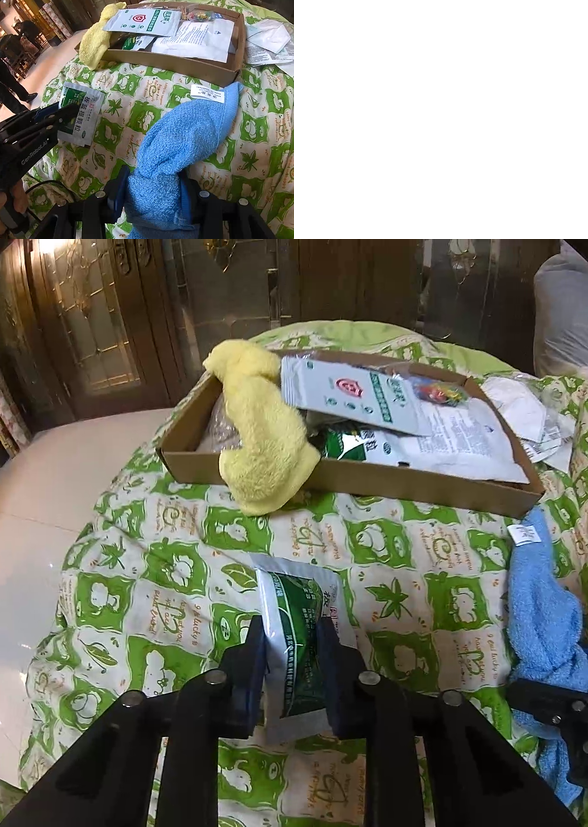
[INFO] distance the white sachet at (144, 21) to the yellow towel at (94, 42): 8.9 cm
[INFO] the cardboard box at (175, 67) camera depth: 16.5 cm
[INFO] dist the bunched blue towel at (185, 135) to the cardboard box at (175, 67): 10.3 cm
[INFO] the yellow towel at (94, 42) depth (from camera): 18.2 cm
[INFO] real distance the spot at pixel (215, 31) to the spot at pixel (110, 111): 18.9 cm
